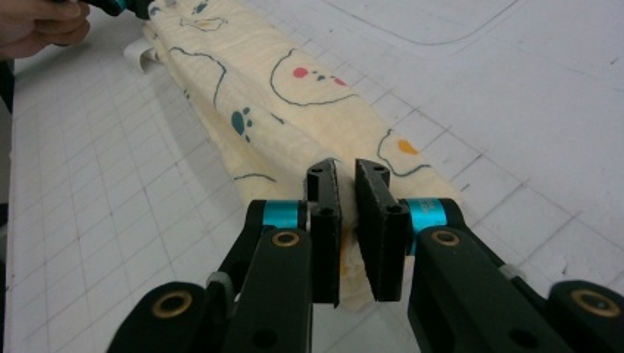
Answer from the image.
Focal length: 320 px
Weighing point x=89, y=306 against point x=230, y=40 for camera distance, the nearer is point x=89, y=306.
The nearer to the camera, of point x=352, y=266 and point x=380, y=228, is point x=380, y=228.
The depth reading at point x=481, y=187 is 12.8 cm.
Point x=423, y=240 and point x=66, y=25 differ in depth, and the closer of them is point x=423, y=240.
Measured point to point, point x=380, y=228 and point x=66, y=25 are 35.5 cm apart.
